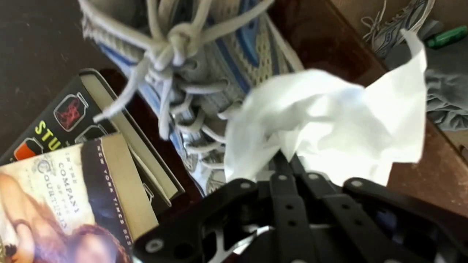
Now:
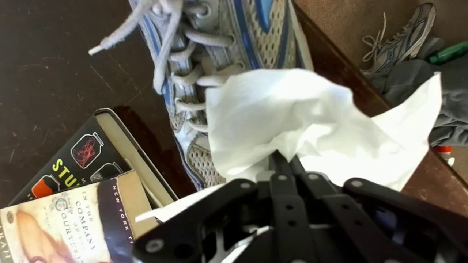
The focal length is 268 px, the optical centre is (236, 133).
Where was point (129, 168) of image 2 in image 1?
[115, 130]
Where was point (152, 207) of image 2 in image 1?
[138, 170]
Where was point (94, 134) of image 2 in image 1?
[78, 95]
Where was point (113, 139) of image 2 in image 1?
[99, 101]
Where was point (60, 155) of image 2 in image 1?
[43, 117]
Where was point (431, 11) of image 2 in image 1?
out of view
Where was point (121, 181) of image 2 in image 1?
[105, 143]
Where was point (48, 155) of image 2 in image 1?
[30, 118]
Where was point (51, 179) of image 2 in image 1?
[34, 143]
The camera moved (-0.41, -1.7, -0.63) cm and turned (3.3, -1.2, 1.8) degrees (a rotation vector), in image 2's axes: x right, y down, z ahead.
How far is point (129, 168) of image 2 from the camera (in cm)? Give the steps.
In image 1: (115, 130)
Lens distortion: small
With the camera's turn undone = (115, 130) rotated by (-3.3, 1.2, -1.8) degrees = (122, 149)
Parallax in y = 149 - 168 = -19 px
Pixels from centre = 149 - 133 = 16 px
Depth = (focal length · move down - pixels from centre · move ahead) / parallax = (268 · (-1.7) - 16 · (-0.63)) / (-19) = (-455.6 - (-10.08)) / (-19) = -445.52 / (-19) = 23.4 cm
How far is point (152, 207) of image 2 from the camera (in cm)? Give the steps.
In image 1: (138, 170)
Lens distortion: small
With the camera's turn undone = (138, 170) rotated by (-3.3, 1.2, -1.8) degrees = (145, 189)
Parallax in y = 189 - 207 = -18 px
Pixels from centre = 189 - 133 = 56 px
Depth = (focal length · move down - pixels from centre · move ahead) / parallax = (268 · (-1.7) - 56 · (-0.63)) / (-18) = (-455.6 - (-35.28)) / (-18) = -420.32 / (-18) = 23.4 cm
